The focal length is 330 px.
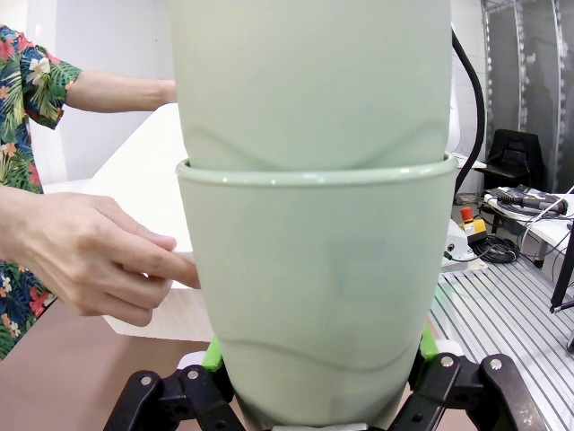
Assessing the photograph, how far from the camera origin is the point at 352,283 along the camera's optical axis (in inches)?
2.65

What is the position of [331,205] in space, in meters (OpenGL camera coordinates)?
(0.008, 0.003, -0.060)

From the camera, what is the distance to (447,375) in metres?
0.083

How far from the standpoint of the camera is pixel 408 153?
0.204ft

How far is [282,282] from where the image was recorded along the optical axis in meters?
0.068

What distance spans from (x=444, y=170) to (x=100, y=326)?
0.490 metres

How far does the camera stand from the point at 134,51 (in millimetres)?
2404

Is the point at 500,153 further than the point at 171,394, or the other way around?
the point at 500,153

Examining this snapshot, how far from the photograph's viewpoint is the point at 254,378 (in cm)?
8.6

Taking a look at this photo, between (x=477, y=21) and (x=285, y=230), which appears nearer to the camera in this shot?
(x=285, y=230)

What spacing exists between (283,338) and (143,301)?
0.513 feet

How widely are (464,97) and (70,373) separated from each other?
392.9 centimetres

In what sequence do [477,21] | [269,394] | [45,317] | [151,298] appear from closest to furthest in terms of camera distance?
[269,394], [151,298], [45,317], [477,21]

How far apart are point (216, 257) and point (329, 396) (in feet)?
0.164

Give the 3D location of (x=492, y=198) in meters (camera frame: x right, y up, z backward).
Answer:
(0.720, 0.081, -0.992)

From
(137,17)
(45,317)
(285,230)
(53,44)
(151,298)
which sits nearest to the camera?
(285,230)

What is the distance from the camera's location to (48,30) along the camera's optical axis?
128.5 cm

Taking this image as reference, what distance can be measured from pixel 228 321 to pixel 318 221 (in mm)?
39

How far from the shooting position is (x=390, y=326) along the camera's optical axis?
7.5 cm

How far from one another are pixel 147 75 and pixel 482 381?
3342mm

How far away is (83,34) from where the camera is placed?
1.611 meters

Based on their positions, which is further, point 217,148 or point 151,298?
point 151,298

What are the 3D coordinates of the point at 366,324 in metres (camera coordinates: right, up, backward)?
(0.018, -0.024, -0.073)
